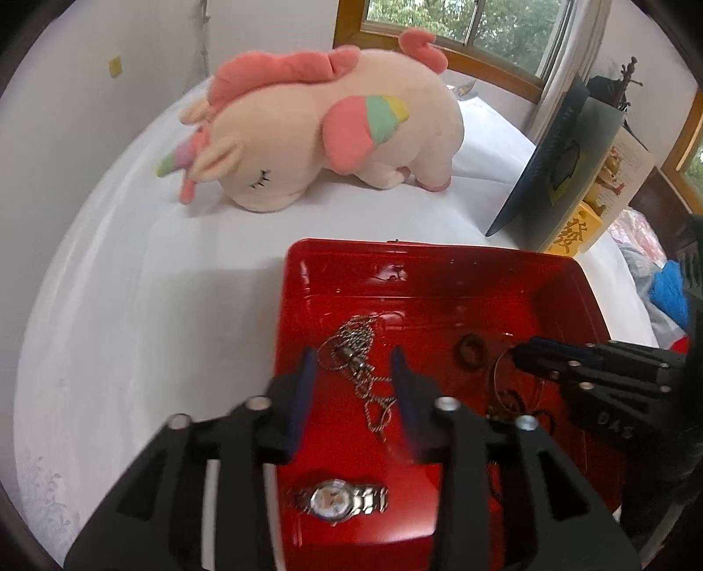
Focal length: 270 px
[request] What distance separates the spot at 420,440 from the camera?
[reply] 67 mm
[request] The spot at 194,104 — depth?
[reply] 179 mm
[request] Estimate, in the real 3D scene, the distance from the spot at 472,139 to the spot at 388,137.
[reply] 369 mm
[request] Which one is more distant from the lens: the spot at 498,78 or the spot at 504,155?
[reply] The spot at 498,78
[request] How far off is the spot at 235,323 from whoever took this picture?
[reply] 193 mm
[request] How far into the scene is the spot at 388,137, counting from the camera?
[reply] 191 mm
[request] Taking depth into account, what's the distance between the spot at 504,155 and the spot at 235,323?
[reply] 541 mm
[request] distance camera the spot at 472,139
[reply] 439 mm
